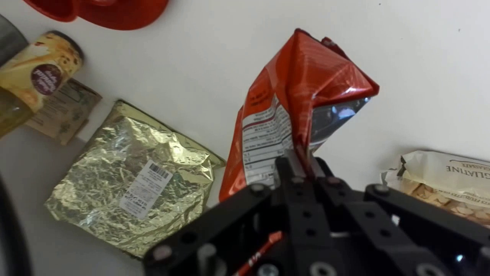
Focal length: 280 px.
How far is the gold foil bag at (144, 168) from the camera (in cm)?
54.9
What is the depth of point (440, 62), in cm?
30.5
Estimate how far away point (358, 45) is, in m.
0.321
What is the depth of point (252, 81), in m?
0.424
